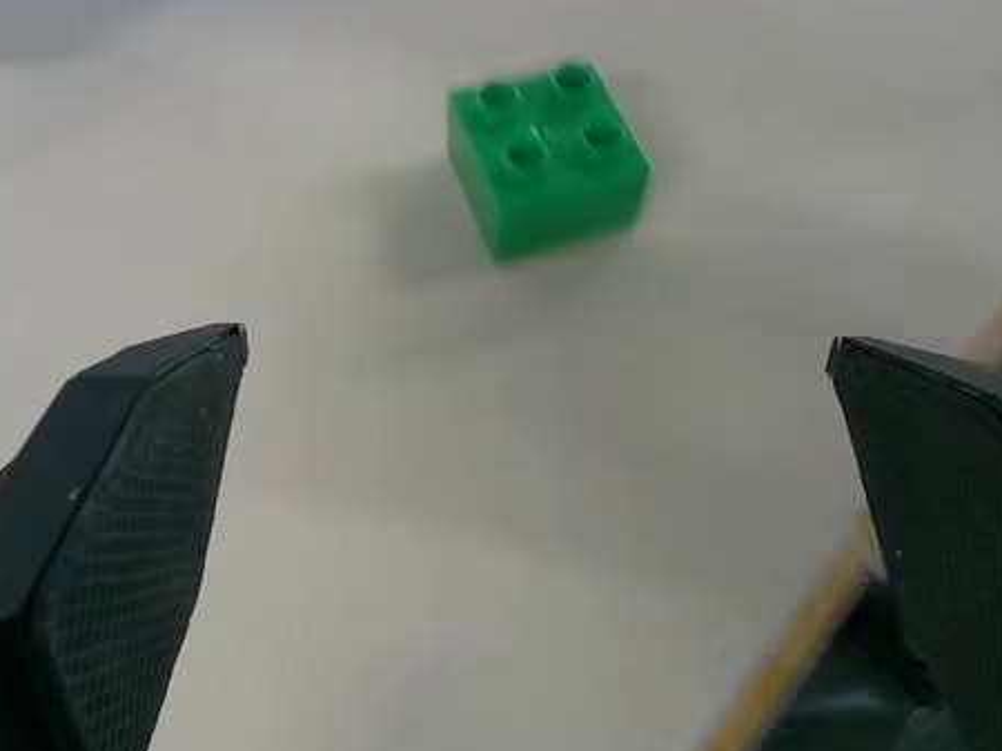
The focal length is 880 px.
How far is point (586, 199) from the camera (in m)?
0.179
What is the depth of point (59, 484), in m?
0.064
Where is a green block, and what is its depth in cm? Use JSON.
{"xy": [553, 168], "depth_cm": 17.8}
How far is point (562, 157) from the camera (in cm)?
17.9
